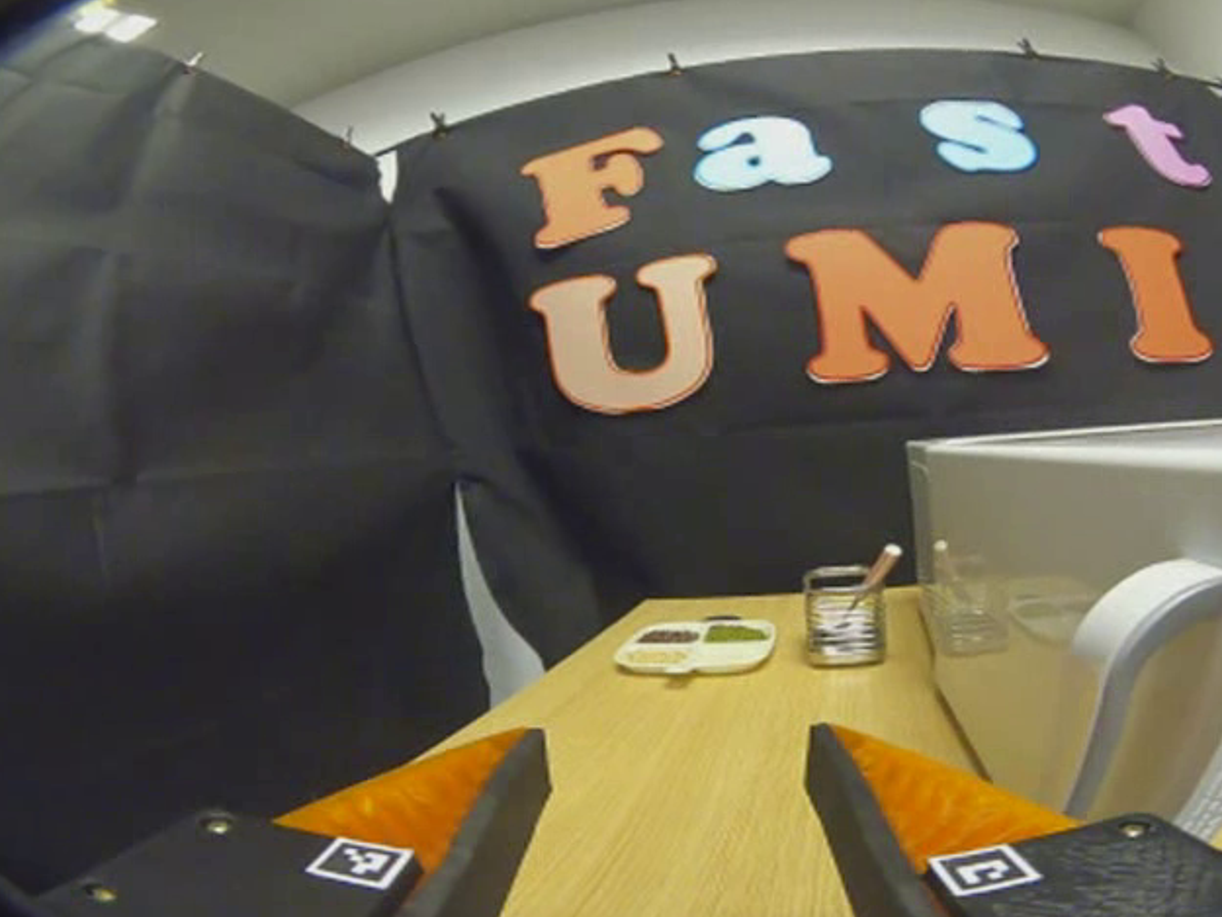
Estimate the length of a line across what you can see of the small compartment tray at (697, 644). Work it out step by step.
Physical size ≈ 17.8 cm
Edges: (620, 646), (775, 646)
Apparent size = 775 - 620 = 155 px
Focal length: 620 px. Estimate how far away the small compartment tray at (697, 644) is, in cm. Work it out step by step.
Distance = focal length × physical size / apparent size = 620 × 17.8 / 155 = 71.2 cm
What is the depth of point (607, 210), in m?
1.096
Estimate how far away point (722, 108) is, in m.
1.029
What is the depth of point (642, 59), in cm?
125.3
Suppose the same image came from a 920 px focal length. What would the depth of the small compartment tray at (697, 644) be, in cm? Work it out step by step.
Distance = focal length × physical size / apparent size = 920 × 17.8 / 155 = 105.7 cm
